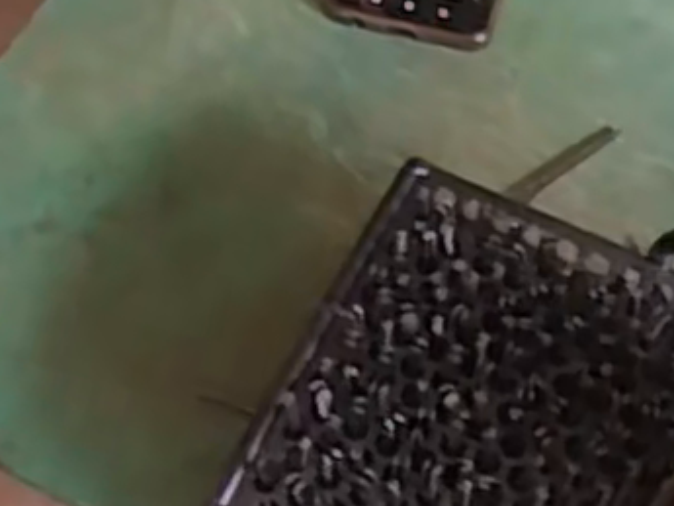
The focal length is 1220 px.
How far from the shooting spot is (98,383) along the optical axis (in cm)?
47.8

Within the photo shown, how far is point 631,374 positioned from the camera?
1.287 ft

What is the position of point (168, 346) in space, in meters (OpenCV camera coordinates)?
(-0.064, 0.036, 0.483)

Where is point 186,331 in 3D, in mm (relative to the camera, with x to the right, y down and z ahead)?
(-58, 30, 486)

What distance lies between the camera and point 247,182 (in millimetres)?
510

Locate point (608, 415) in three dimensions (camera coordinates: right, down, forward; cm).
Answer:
(8.7, 5.2, 39.2)

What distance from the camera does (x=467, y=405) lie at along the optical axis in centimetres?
38.6

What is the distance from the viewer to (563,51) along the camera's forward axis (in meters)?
0.530

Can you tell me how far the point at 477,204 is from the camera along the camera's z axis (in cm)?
42.6

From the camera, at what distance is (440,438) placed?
38.4 centimetres

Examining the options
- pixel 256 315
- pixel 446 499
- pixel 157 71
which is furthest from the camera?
pixel 157 71

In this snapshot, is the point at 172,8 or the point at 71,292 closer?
the point at 71,292

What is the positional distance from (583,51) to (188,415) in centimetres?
23.0

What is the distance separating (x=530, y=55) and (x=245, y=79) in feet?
0.411

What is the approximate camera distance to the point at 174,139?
524mm

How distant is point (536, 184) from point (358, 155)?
0.247 ft

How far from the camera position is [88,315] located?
491mm

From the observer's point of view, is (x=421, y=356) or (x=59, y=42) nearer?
(x=421, y=356)

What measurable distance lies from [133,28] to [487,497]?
0.281 metres

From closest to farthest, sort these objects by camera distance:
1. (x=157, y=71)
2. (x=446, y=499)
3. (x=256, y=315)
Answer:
1. (x=446, y=499)
2. (x=256, y=315)
3. (x=157, y=71)

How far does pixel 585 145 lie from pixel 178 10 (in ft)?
0.631

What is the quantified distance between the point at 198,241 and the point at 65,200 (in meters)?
0.059
